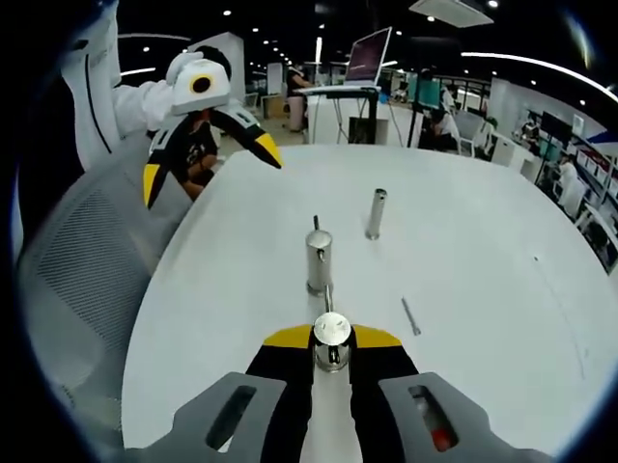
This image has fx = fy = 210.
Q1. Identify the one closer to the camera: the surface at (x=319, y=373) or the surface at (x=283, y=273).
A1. The surface at (x=319, y=373) is closer.

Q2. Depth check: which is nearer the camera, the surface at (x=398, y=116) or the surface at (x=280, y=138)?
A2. The surface at (x=398, y=116) is the nearer one.

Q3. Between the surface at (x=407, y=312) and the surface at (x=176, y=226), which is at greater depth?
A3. It's the surface at (x=176, y=226).

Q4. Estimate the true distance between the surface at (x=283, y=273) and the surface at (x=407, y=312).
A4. Straight line: 127 mm.

